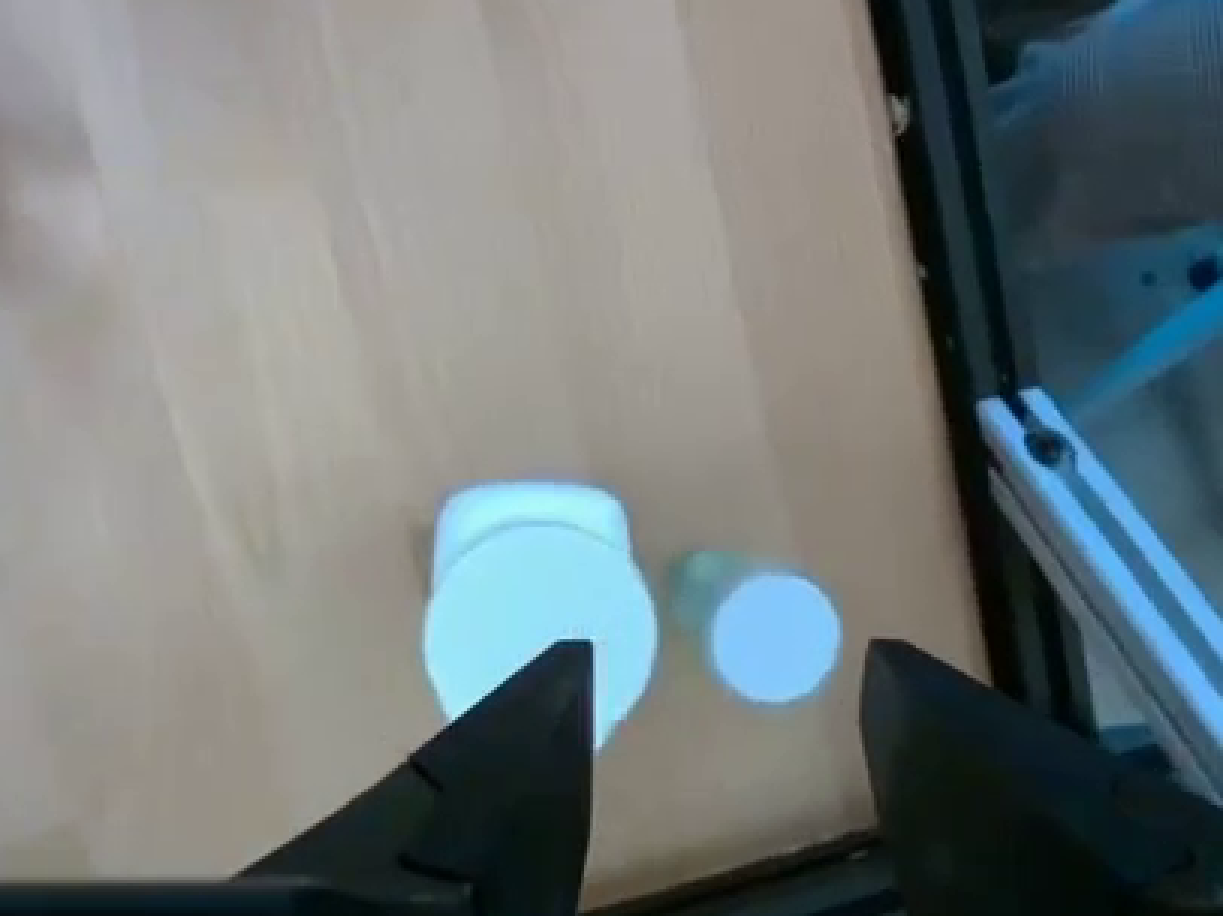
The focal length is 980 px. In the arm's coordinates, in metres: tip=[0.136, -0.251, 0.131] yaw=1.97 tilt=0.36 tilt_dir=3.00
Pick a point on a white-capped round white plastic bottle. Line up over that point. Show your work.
White-capped round white plastic bottle: pixel (537, 574)
Spot straight below the gripper: (631, 625)
Gap right in the image ~ -0.016 m
Gap up in the image ~ 0.009 m
Image right, in the arm's axes = (cos(yaw), sin(yaw)) = (cos(1.97), sin(1.97)) = (-0.389, 0.921)
Image up, in the arm's axes = (-sin(yaw), cos(yaw)) = (-0.921, -0.389)
Move = gap right * image right + gap up * image up = -0.016 * (-0.389, 0.921) + 0.009 * (-0.921, -0.389) = (-0.002, -0.018) m
Goal = tip + move = (0.136, -0.251) + (-0.002, -0.018) = (0.134, -0.269) m
Distance to move = sqrt((-0.002)**2 + (-0.018)**2) = 0.018 m
Lined up before moving (within 0.02 m)? 0.018 < 0.02, so yes
